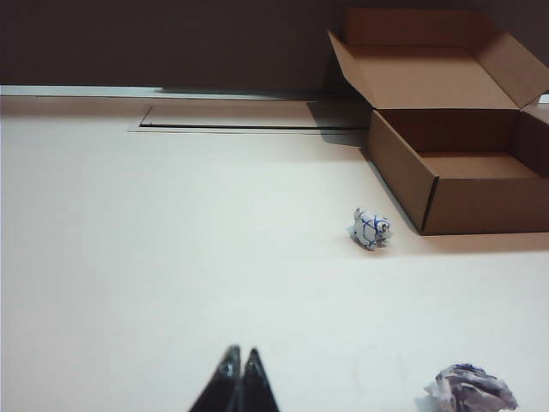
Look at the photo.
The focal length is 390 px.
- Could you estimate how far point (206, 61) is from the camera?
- around 0.675 metres
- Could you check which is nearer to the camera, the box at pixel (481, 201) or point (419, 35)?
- the box at pixel (481, 201)
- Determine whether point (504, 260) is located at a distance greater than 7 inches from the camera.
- yes
